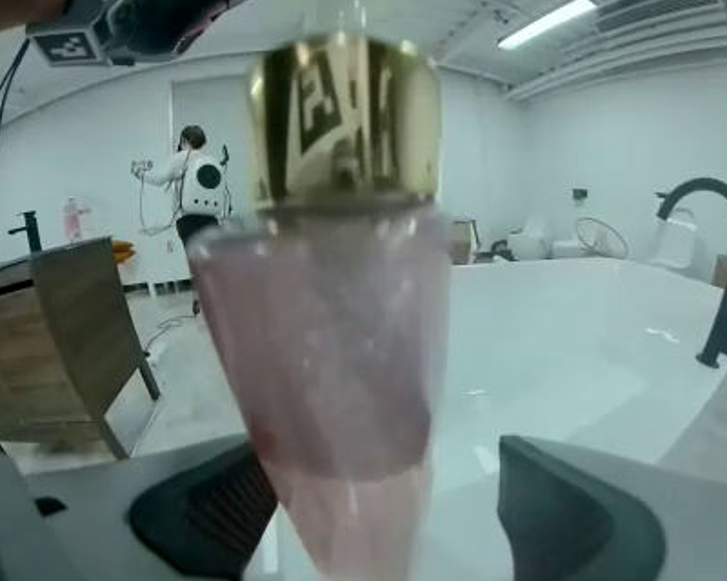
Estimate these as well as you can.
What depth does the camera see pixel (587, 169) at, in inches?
That's 112.1 in.

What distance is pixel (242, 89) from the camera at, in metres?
I'd say 2.924 m.

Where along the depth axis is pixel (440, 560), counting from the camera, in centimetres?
The depth is 38.3 cm.

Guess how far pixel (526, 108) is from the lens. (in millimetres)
Approximately 3602 mm.

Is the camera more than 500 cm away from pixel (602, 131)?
no

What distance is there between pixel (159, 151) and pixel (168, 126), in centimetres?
Looks like 34.4 cm.

